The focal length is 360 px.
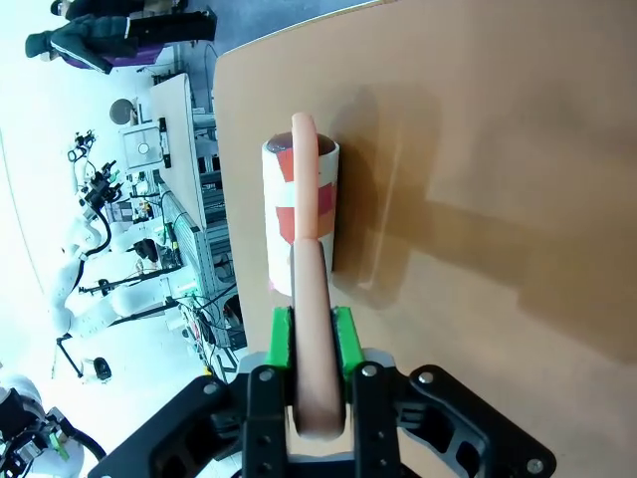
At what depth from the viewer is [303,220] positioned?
0.182 m

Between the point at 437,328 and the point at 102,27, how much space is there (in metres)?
3.350

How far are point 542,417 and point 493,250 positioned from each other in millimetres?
82

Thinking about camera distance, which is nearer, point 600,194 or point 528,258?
point 600,194

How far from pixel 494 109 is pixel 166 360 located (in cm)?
416.9

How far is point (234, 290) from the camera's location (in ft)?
5.064

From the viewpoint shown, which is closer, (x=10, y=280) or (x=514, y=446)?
(x=514, y=446)

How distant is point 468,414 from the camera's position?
88mm

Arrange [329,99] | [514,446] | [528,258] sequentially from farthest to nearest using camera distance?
[329,99] → [528,258] → [514,446]

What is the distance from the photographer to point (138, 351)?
3632mm

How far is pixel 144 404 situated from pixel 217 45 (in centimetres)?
354.3

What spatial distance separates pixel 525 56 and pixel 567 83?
20mm

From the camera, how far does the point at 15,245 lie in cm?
339.9

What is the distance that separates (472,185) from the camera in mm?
144

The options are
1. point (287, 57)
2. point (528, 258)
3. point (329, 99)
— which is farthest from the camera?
point (287, 57)

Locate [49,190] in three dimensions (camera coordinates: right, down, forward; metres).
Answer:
(-3.313, -0.696, 3.526)

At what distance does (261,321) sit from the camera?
45.7 centimetres

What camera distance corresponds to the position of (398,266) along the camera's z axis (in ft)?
0.658

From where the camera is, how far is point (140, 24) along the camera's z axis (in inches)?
92.39

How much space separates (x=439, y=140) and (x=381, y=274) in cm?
9.1

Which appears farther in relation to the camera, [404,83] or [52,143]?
[52,143]

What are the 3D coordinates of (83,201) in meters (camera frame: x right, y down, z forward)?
(-0.977, -0.189, 1.269)

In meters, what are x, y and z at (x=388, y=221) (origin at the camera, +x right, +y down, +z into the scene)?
(0.039, -0.014, 0.199)
